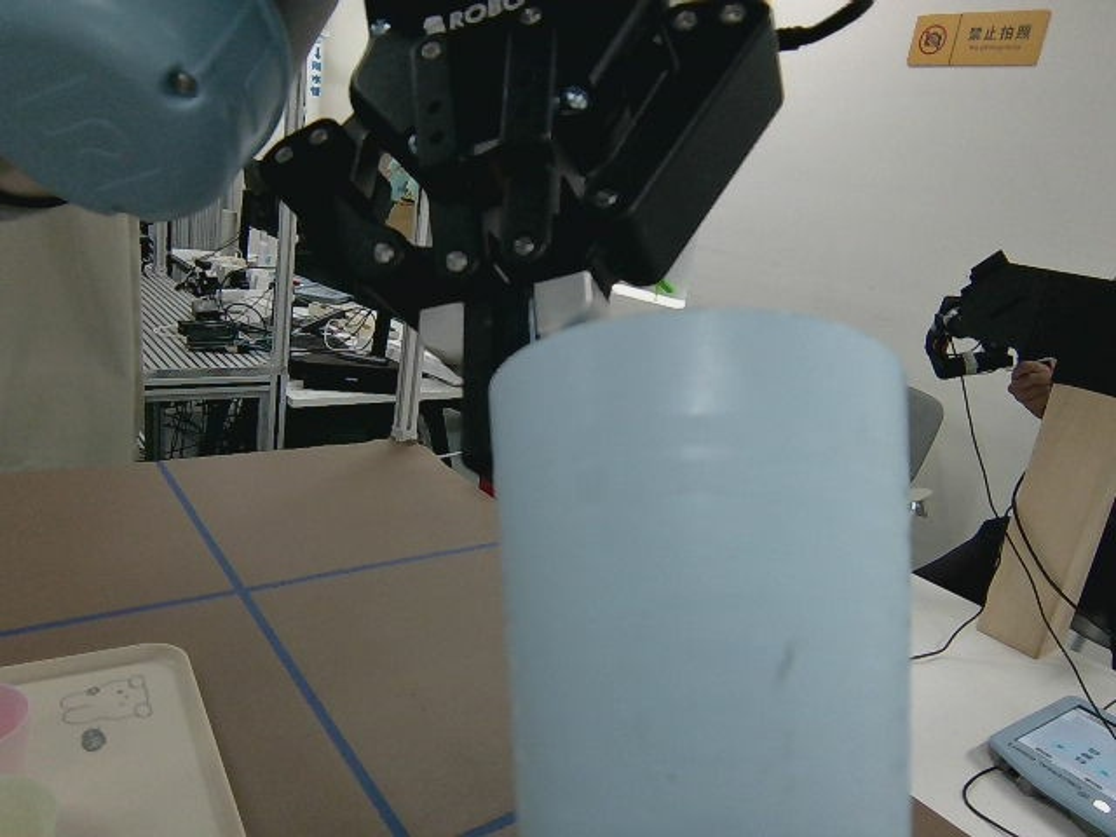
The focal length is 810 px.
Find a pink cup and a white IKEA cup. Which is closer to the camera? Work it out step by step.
Pink cup: pixel (13, 701), depth ≈ 61.8 cm
White IKEA cup: pixel (703, 462), depth ≈ 11.6 cm
Compare the depths: 11.6 < 61.8
Answer: white IKEA cup
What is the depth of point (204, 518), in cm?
100.9
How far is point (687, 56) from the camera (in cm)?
17.4
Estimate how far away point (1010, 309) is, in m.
1.18
